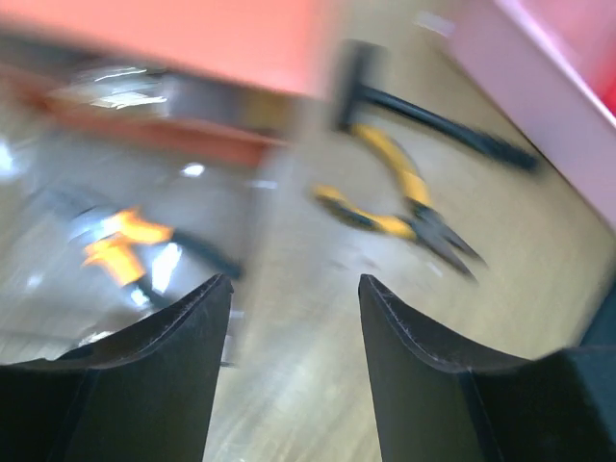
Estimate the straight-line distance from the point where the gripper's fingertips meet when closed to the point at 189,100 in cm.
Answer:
10.6

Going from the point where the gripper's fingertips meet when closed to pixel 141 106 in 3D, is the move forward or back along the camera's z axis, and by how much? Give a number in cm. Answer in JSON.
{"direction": "forward", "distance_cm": 2.8}

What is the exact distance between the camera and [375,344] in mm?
114

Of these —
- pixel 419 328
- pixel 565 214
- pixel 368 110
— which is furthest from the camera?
pixel 565 214

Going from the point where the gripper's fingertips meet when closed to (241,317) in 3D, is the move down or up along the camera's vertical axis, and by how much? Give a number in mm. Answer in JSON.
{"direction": "down", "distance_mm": 44}

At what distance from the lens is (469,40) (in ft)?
0.992

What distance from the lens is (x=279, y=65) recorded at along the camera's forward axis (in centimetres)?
15.2

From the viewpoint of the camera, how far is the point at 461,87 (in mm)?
339

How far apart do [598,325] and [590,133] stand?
19.2cm

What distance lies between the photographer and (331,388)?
0.993 feet

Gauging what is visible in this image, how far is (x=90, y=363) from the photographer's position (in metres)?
0.066

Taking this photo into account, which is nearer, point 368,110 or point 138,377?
point 138,377

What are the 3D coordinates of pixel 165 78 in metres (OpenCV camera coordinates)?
(-0.066, -0.071, 0.170)

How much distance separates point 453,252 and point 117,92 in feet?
0.915

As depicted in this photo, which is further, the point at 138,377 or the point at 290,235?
the point at 290,235

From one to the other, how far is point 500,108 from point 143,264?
0.335 metres

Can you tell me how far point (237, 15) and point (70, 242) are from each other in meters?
0.204

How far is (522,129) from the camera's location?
34.7cm

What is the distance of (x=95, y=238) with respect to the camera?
0.881 feet

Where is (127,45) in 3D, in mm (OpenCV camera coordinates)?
(-69, -71, 140)

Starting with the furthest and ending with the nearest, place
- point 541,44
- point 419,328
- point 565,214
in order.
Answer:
point 565,214 > point 541,44 > point 419,328

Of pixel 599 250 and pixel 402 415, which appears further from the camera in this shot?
pixel 599 250

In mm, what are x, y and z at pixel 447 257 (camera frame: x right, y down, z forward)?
(119, 19, 327)

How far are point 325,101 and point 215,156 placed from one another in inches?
4.00

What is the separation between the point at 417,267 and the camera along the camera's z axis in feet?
1.061

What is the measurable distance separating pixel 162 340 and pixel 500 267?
331 millimetres

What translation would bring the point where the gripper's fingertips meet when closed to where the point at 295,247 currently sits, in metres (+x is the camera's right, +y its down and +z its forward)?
(-0.006, -0.009, 0.151)
